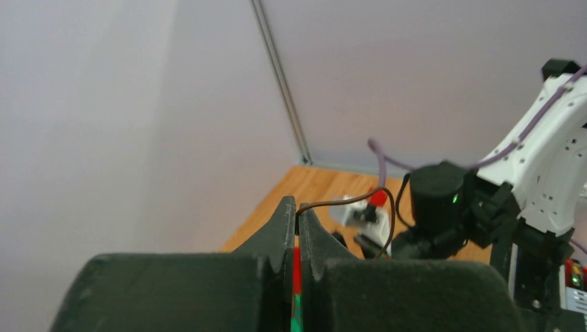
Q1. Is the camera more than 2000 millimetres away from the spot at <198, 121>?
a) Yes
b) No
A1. b)

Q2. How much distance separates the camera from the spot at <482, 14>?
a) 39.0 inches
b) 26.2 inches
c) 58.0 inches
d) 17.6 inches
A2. b)

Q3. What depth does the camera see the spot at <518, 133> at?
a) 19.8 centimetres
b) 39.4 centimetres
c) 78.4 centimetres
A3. b)

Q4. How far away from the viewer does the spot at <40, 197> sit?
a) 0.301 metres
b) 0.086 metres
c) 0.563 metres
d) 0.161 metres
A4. c)

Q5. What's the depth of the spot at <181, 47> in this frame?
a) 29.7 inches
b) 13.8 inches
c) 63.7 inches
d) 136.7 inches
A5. a)

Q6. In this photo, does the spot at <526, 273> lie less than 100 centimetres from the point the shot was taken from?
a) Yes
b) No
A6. a)

